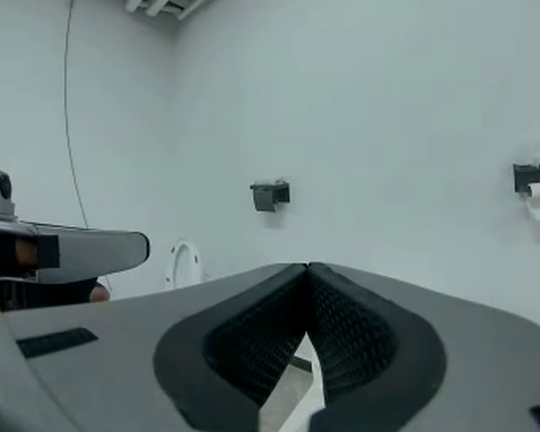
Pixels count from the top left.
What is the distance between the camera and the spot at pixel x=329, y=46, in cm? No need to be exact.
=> Approx. 87 cm.
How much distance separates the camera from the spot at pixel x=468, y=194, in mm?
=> Approx. 671 mm.
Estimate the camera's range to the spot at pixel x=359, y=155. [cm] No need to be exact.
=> Approx. 91 cm.
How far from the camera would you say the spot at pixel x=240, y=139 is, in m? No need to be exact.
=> Approx. 1.35 m.
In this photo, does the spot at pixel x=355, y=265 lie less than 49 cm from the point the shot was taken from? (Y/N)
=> N.
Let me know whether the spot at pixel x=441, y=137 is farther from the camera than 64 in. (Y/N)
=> N.
